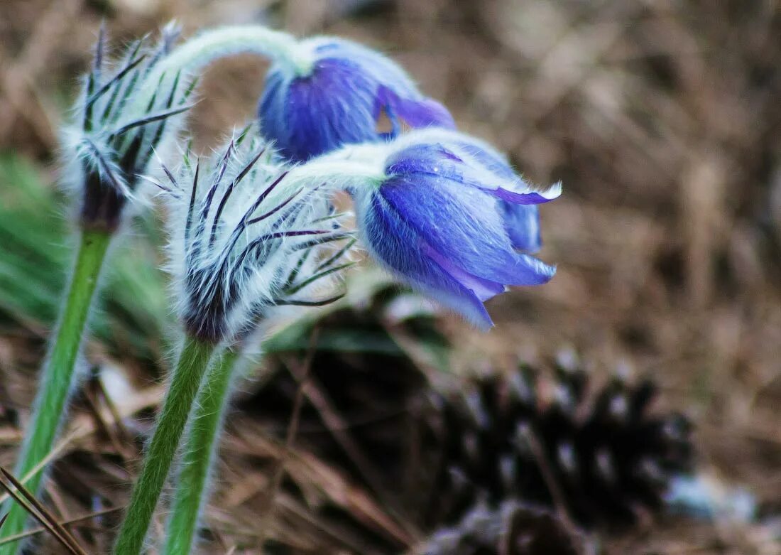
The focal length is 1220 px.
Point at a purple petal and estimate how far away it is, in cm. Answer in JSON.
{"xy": [462, 228], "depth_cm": 20.0}
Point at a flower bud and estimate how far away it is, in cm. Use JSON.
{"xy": [451, 219], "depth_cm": 20.1}
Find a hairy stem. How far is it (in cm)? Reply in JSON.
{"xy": [217, 50], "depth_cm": 22.2}
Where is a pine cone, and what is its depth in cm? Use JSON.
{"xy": [553, 448], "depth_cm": 29.3}
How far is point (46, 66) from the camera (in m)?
0.400
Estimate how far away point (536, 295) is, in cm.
39.8
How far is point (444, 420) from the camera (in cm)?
29.5
